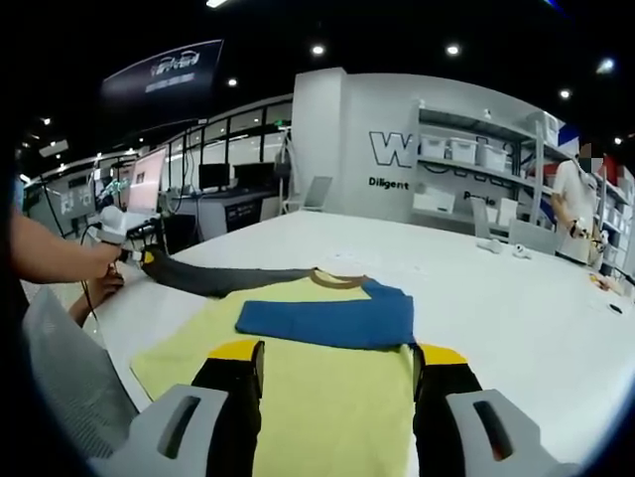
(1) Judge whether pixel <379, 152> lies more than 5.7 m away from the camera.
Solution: no
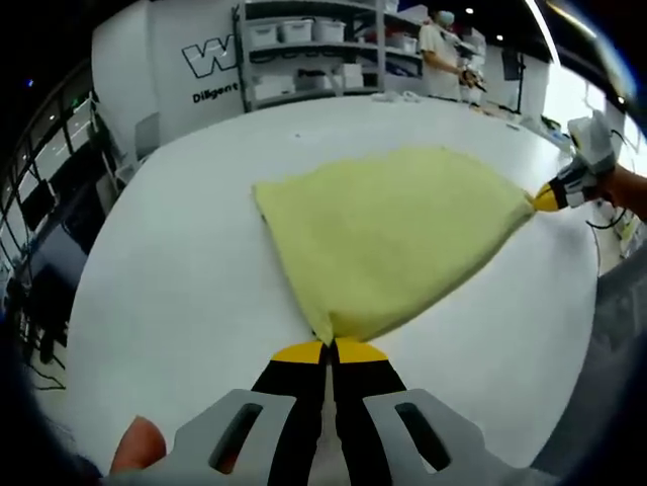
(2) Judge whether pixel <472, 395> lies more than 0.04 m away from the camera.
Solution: yes
